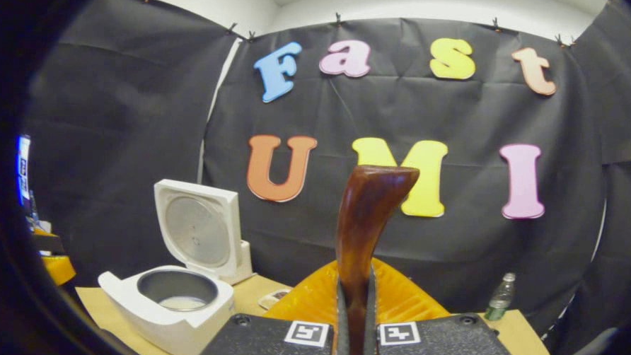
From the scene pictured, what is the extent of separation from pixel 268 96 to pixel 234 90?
27.2 cm

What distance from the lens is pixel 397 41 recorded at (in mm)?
826

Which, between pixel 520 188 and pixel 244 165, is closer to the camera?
pixel 520 188

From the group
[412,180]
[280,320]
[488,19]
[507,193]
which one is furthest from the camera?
[488,19]

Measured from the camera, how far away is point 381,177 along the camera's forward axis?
0.293ft

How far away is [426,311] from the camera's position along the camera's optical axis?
74 millimetres

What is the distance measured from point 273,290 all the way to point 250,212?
38.2 cm

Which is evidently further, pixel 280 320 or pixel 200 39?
pixel 200 39

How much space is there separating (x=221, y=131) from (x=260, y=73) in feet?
1.297

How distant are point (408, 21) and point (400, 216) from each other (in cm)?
107.0

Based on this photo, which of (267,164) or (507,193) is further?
(267,164)

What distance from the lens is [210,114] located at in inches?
45.29

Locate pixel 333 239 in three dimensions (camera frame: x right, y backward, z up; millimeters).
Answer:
(60, -798, -255)

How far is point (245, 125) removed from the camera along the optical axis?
40.78 inches

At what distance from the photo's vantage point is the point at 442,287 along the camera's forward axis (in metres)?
0.631

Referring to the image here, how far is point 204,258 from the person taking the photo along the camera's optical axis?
46.5 centimetres

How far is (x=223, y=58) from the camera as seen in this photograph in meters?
1.080

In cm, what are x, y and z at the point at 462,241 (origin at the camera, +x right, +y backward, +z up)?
(49.2, -62.9, -25.8)

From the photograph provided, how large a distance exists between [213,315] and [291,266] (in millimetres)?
532

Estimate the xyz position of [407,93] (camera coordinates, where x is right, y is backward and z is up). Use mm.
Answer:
(355, -789, 379)

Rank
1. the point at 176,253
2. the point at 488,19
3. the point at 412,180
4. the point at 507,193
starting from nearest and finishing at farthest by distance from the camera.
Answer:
1. the point at 412,180
2. the point at 176,253
3. the point at 507,193
4. the point at 488,19

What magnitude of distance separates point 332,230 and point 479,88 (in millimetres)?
869

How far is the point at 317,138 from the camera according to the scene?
2.947 ft
